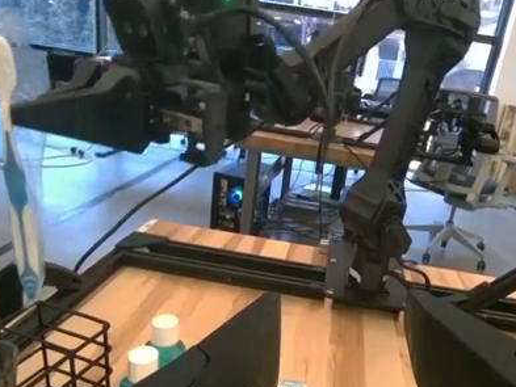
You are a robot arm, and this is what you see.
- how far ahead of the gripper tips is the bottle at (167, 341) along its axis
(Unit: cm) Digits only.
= 21.5
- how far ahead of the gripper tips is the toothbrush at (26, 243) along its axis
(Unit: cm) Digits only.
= 17.5
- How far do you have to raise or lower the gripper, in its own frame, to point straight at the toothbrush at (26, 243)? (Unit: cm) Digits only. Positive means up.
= -5.1
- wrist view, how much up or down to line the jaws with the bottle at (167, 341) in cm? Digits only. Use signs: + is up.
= -15.7
